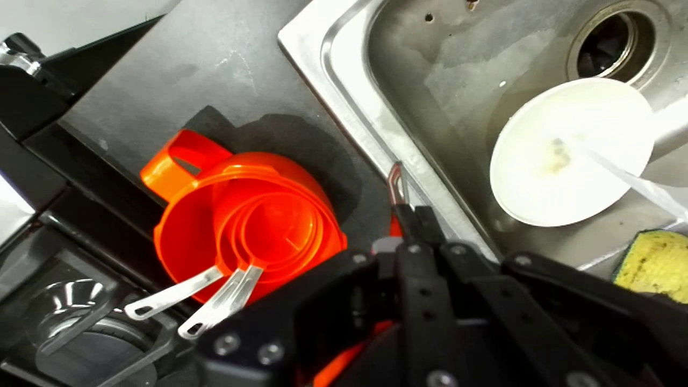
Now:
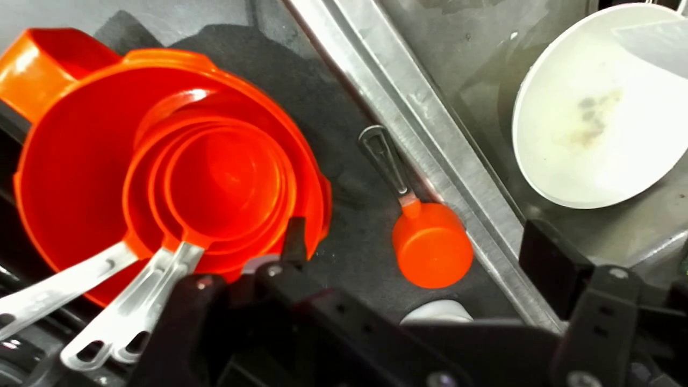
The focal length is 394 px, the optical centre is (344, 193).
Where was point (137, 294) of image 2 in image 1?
[223, 296]
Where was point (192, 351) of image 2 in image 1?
on the gripper
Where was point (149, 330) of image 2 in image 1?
[230, 317]
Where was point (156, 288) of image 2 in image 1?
[234, 292]
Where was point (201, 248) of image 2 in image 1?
[261, 268]
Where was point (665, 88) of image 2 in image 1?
[619, 136]
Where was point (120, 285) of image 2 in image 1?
[213, 291]
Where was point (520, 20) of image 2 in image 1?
[509, 72]
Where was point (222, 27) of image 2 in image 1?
[275, 115]
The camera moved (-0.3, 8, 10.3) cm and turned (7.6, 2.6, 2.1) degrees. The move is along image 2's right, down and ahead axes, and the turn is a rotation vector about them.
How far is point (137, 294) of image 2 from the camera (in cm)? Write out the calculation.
Same point in image 1: (223, 296)
Lens distortion: small
Without the rotation = (223, 296) rotated by (-7.6, -2.6, -2.1) degrees = (202, 361)
Parallax in y = 361 - 294 = 67 px
Pixels from centre = 361 - 193 = 168 px
Depth = (focal length * move down - pixels from centre * move ahead) / parallax = (394 * 8 - 168 * 10.3) / 67 = (3152 - 1730.4) / 67 = 1421.6 / 67 = 21.2 cm
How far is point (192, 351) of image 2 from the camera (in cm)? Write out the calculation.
Same point in image 1: it moves with the camera, so can't triangulate
Depth by eye ≈ 8.3 cm
